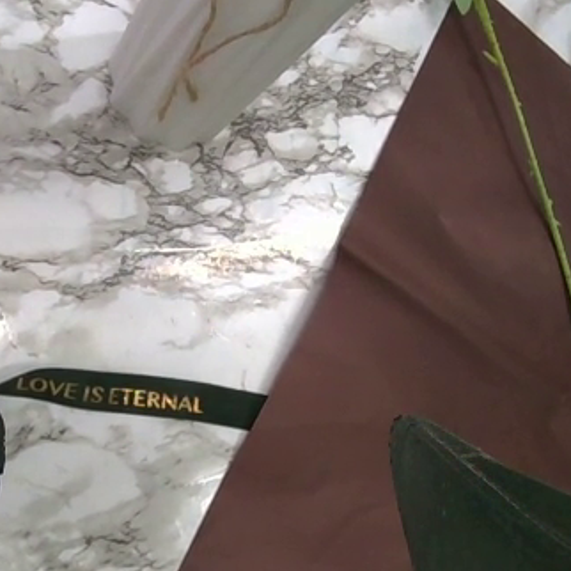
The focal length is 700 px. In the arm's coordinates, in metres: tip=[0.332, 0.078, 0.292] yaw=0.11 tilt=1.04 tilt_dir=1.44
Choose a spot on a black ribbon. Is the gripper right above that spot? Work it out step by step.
Black ribbon: pixel (73, 387)
Where the gripper would land: (40, 428)
Error right in the image ~ 0.018 m
Error up in the image ~ 0.023 m
Image right, in the arm's axes = (cos(yaw), sin(yaw)) = (cos(0.11), sin(0.11)) = (0.994, 0.110)
Image up, in the arm's axes = (-sin(yaw), cos(yaw)) = (-0.110, 0.994)
Move = error right * image right + error up * image up = 0.018 * (0.994, 0.110) + 0.023 * (-0.110, 0.994) = (0.015, 0.025) m
Goal = tip + move = (0.332, 0.078) + (0.015, 0.025) = (0.347, 0.103) m
Distance to move = sqrt(0.015**2 + 0.025**2) = 0.029 m
Lined up (within 0.02 m)? 0.029 >= 0.02, so no
